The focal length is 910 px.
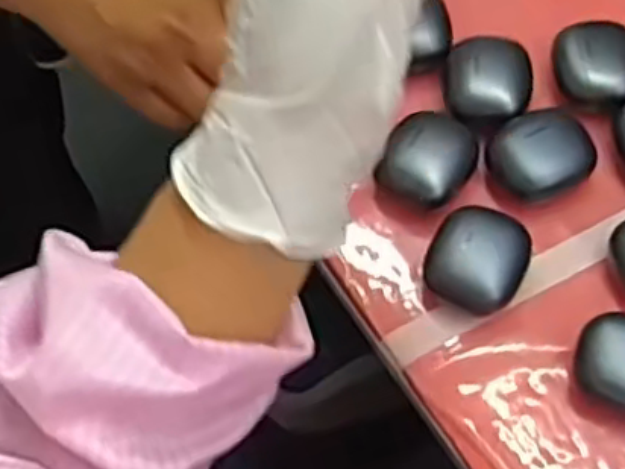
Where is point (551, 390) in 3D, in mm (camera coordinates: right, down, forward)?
(118, 77, 440)

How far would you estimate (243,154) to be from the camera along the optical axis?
28.4 centimetres

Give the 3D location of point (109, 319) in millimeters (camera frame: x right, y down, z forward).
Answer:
(-65, 28, 305)

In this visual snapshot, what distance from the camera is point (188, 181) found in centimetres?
29.5

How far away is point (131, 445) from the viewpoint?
316mm

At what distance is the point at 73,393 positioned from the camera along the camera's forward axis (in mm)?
298

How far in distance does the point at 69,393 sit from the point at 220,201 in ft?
0.26

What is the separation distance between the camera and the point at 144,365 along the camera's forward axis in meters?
0.30

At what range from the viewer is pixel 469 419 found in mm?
446

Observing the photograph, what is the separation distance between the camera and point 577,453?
0.43 metres

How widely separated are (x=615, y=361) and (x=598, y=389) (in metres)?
0.02

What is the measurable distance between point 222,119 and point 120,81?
172 millimetres

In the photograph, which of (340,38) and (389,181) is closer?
(340,38)

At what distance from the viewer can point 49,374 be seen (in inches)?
11.72

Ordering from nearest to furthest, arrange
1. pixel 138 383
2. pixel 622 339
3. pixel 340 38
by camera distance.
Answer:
pixel 340 38 → pixel 138 383 → pixel 622 339

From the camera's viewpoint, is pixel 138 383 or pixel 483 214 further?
pixel 483 214

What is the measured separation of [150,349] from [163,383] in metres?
0.01

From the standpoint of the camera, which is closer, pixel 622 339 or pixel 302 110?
pixel 302 110

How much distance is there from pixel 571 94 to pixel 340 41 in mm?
293

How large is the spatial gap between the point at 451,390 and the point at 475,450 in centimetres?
3.2

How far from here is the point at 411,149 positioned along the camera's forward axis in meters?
0.49

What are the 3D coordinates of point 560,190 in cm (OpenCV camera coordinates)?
(13.9, -2.5, 50.1)

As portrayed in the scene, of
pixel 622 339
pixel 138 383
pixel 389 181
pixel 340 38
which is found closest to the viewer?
pixel 340 38
